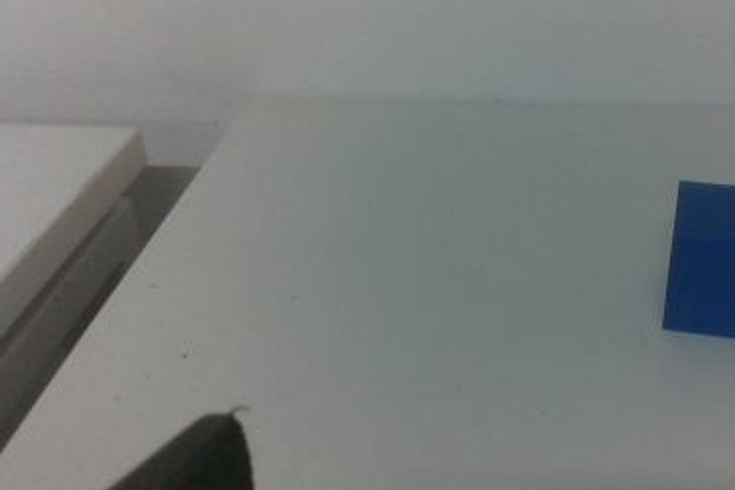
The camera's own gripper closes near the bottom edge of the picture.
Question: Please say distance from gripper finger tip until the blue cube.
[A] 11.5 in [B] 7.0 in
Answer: A

